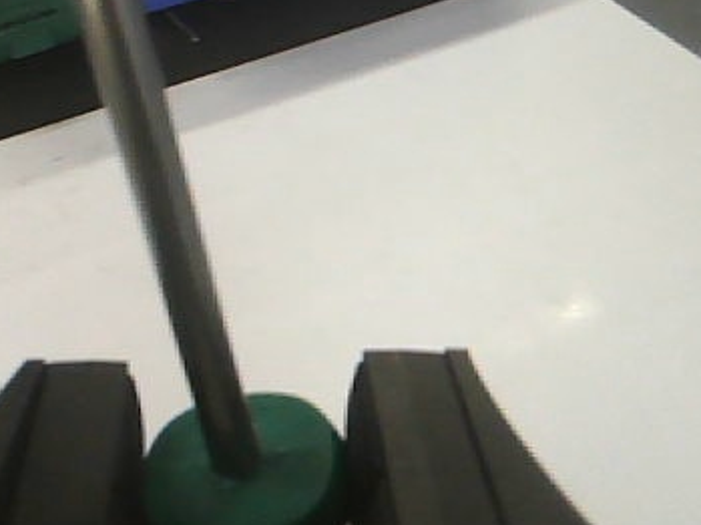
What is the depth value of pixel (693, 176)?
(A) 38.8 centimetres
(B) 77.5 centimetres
(B) 77.5 centimetres

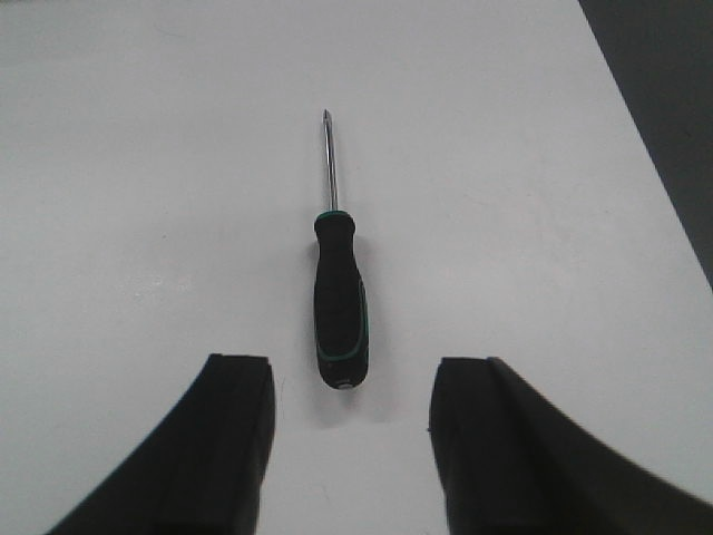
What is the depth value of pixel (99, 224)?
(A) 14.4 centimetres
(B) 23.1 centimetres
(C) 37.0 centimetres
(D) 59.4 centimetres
(C) 37.0 centimetres

